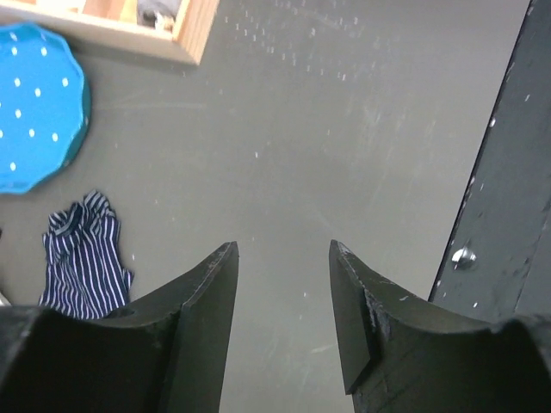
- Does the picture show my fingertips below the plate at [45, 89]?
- Yes.
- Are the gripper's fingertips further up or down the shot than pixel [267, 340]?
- Up.
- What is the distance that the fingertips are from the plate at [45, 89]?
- 15.3 inches.
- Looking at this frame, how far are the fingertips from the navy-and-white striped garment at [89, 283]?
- 11.1 inches.
